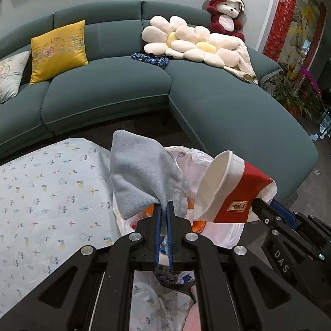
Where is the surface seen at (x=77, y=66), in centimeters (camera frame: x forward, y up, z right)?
(72.2, 61.6, -54.4)

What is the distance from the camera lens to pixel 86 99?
618 mm

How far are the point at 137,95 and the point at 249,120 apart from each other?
0.536m

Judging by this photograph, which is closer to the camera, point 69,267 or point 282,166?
point 69,267

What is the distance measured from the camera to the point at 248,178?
0.444 ft

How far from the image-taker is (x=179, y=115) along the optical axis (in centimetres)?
72.5

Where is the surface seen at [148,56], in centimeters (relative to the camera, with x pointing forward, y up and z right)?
(82.5, 69.7, -10.3)

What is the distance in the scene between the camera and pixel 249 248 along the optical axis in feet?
2.196

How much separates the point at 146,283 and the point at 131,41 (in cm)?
132.5

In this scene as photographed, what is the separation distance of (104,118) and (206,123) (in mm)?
517

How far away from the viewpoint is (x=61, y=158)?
0.328 meters

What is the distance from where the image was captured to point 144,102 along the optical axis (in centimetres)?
77.0

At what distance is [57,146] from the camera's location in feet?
1.136

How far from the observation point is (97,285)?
5.1 centimetres

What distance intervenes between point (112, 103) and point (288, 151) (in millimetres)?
845

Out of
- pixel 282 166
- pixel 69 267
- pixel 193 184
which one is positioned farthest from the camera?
pixel 282 166

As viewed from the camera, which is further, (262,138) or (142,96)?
(142,96)
